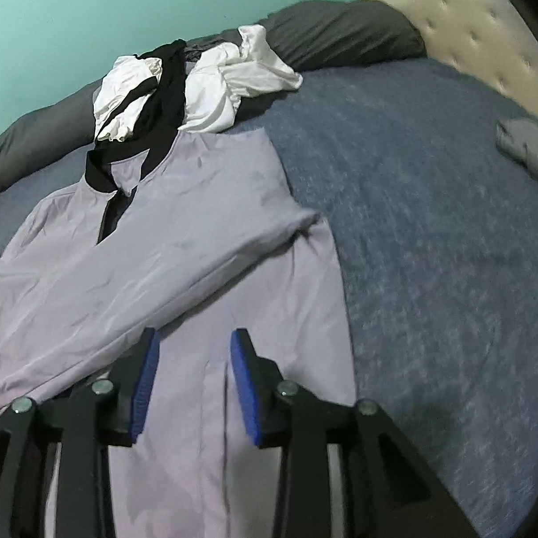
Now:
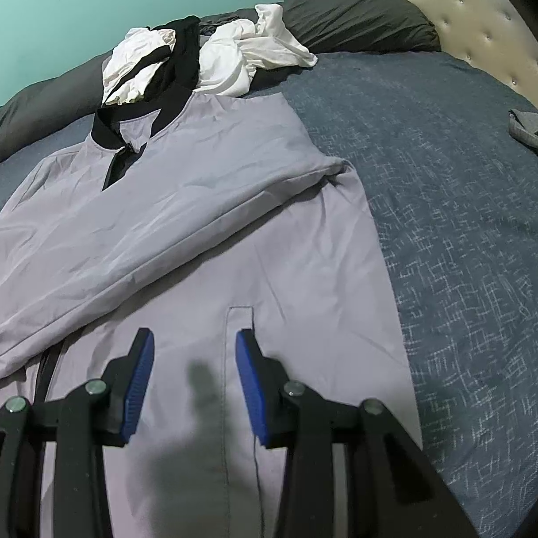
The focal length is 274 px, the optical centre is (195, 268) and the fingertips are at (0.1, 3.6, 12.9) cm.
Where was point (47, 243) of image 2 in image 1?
[50, 297]
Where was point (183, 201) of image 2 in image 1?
[168, 263]
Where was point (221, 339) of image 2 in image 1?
[199, 389]
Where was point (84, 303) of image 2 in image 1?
[87, 358]
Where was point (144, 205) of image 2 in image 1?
[135, 262]
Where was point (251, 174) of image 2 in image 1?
[227, 235]
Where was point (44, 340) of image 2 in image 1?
[55, 387]
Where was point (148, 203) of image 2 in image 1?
[138, 260]
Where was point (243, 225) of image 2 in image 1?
[220, 286]
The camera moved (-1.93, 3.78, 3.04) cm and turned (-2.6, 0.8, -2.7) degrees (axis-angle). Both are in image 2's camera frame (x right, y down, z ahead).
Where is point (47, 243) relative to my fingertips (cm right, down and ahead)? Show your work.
In image 1: (50, 297)
Lens distortion: too large to triangulate
Depth by eye ≈ 26.2 cm
Right of the camera ≈ -15.8 cm
Down from the camera ≈ -2.7 cm
Offset = (right, down, depth) − fingertips = (-15.8, -2.7, 26.2) − (0.1, 3.6, 12.9) = (-15.9, -6.3, 13.3) cm
Between the fingers? no
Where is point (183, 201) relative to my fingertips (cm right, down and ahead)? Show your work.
In image 1: (168, 263)
Lens distortion: small
Corrected for the turn = (168, 263) rotated by (2.6, -0.8, 2.7) degrees = (165, 249)
Shift in y = 249 − 201 = 48 px
Pixels from centre = 249 − 268 = -19 px
Depth = (focal length × move down − pixels from centre × move ahead) / shift = (274 × 3.78 − (-19) × 3.04) / 48 = (1035.72 − (-57.76)) / 48 = 1093.48 / 48 = 22.8 cm
Right of the camera = (x − centre x) × depth / focal length = (183 − 195) × 22.8 / 274 = -1.0 cm
Down from the camera = (y − centre y) × depth / focal length = (201 − 268) × 22.8 / 274 = -5.6 cm
Offset = (right, down, depth) − fingertips = (-1.0, -5.6, 22.8) − (0.1, 3.6, 12.9) = (-1.1, -9.2, 9.9) cm
Between the fingers? no
